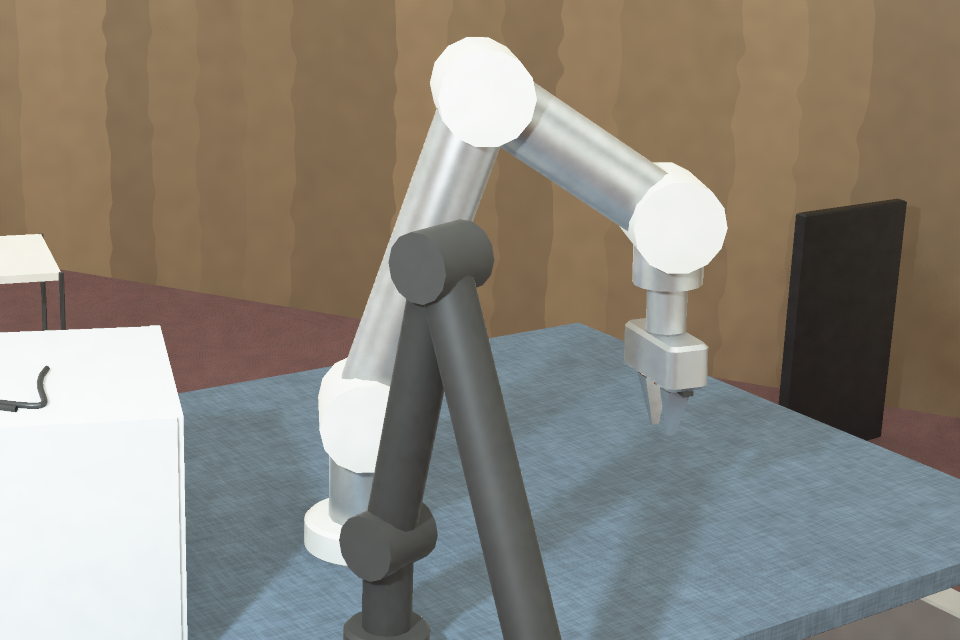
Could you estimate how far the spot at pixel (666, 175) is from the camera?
5.4 feet

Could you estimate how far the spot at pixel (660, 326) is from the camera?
5.6 feet

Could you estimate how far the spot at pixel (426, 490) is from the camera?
6.3 feet

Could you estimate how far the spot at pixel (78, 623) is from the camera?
4.7 feet

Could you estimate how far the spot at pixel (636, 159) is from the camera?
5.4 feet

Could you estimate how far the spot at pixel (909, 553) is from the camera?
5.9 feet

